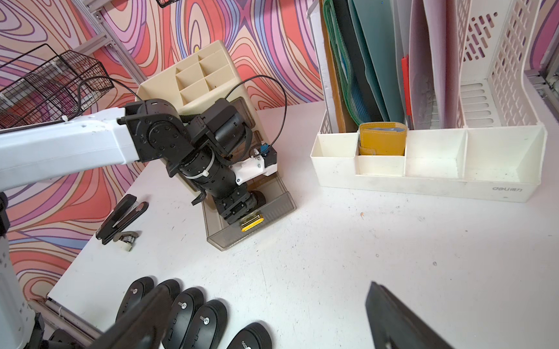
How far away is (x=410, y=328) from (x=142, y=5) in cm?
91.2

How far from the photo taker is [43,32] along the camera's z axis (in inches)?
23.24

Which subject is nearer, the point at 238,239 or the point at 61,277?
the point at 238,239

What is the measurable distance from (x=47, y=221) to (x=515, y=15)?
1.219 metres

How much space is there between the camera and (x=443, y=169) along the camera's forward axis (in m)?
0.423

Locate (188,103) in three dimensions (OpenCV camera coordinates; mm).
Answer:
(-167, -120, 389)

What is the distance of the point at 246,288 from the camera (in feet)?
1.358

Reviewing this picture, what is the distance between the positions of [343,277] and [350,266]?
0.074 ft

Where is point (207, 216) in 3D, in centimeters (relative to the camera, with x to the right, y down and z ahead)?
(-16.1, 8.7, 47.7)

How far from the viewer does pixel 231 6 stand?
0.618m

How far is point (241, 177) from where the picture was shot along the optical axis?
0.411 meters

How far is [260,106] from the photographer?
82.5 cm

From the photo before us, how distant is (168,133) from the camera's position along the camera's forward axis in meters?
0.283

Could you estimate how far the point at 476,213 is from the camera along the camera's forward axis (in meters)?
0.375

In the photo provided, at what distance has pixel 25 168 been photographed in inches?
9.19

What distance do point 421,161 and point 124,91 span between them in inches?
37.89

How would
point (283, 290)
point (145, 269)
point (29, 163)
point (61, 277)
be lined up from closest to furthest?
point (29, 163) < point (283, 290) < point (145, 269) < point (61, 277)

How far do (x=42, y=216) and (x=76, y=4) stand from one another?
2.015 feet

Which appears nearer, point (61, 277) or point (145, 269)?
point (145, 269)

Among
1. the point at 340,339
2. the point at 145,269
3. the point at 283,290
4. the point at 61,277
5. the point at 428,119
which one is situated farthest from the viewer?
the point at 61,277

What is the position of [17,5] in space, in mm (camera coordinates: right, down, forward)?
(-700, -422, 546)

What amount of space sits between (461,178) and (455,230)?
0.267 ft

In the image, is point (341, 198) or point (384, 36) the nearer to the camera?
point (384, 36)
